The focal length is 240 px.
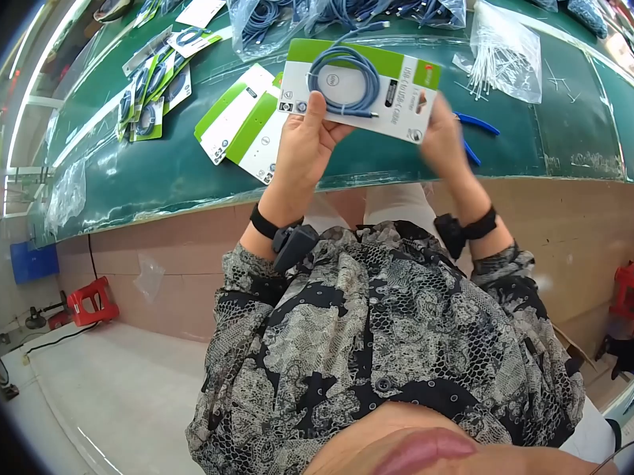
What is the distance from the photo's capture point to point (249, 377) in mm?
196

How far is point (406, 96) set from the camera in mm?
224

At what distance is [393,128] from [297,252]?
19.0cm

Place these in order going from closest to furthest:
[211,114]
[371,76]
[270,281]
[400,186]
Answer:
[371,76]
[270,281]
[211,114]
[400,186]

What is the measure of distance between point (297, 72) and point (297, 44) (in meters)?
0.040

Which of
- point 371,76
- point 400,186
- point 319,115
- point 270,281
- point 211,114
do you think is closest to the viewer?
point 371,76

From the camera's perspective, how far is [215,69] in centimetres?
41.5

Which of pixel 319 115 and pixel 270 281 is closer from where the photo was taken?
pixel 319 115

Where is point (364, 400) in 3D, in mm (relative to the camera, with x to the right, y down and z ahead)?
(34, 126, 155)

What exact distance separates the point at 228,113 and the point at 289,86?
0.202m

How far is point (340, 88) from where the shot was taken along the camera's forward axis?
241 millimetres

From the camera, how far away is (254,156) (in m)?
0.401

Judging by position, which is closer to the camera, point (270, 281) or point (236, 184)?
point (270, 281)

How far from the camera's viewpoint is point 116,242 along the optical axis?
1371mm

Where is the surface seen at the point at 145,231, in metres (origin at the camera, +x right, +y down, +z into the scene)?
(-1.153, -0.032, 1.331)

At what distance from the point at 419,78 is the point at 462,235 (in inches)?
9.05

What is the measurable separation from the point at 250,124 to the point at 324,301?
12.77 inches

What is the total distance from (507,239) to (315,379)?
31.9cm

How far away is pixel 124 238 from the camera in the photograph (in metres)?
1.353

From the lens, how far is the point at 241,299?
316 millimetres

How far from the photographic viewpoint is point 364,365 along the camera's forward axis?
7.34 inches

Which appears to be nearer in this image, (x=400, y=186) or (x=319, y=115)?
(x=319, y=115)

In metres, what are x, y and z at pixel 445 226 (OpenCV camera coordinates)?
(0.193, -0.016, 0.330)
